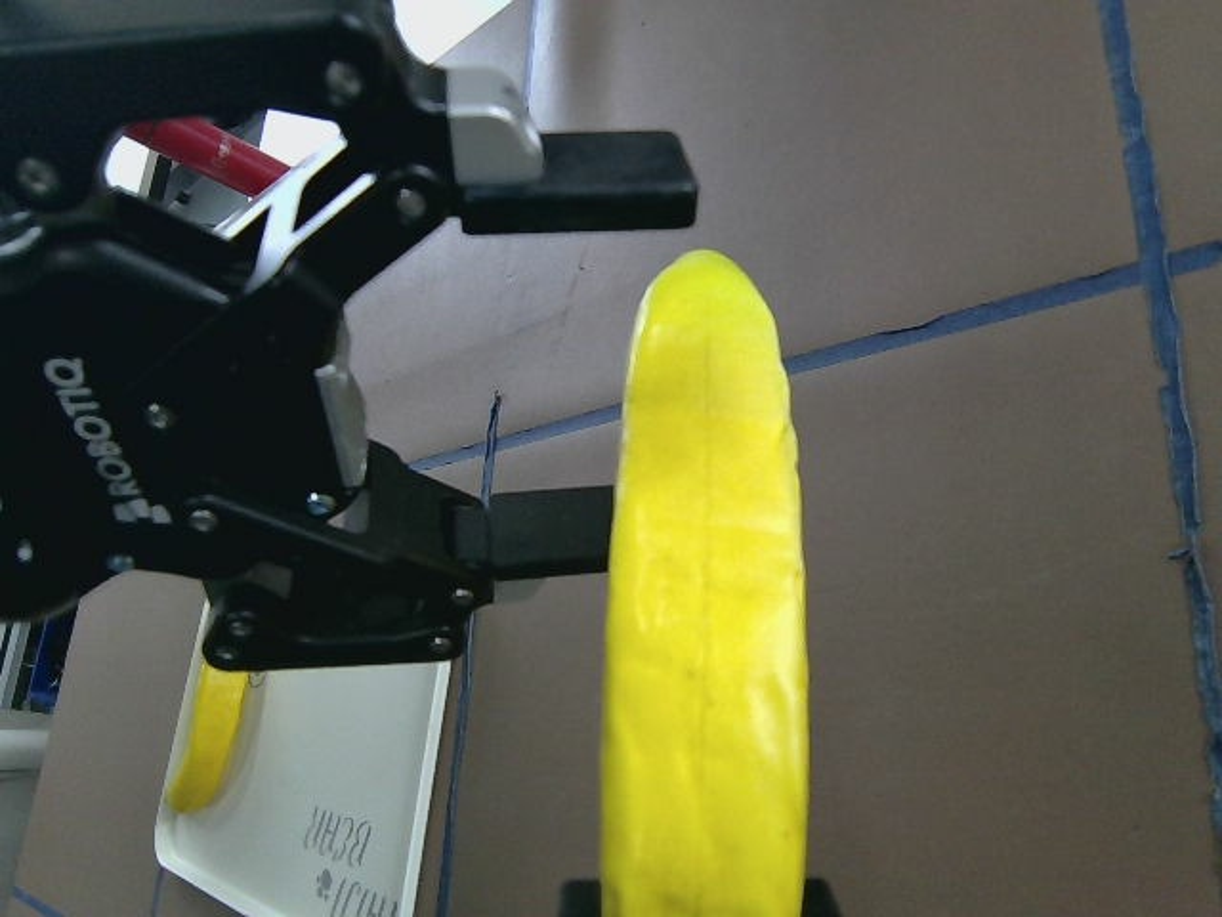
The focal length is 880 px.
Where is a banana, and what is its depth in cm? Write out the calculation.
Position in the image: (707, 753)
Edges: (610, 583), (802, 583)
Apparent size = 802 - 610 = 192 px
Real size ≈ 2.7 cm
Distance from the camera = focal length * real size / apparent size = 880 * 2.7 / 192 = 12.4 cm
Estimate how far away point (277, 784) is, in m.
0.663
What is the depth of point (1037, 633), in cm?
33.2
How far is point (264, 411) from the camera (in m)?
0.160
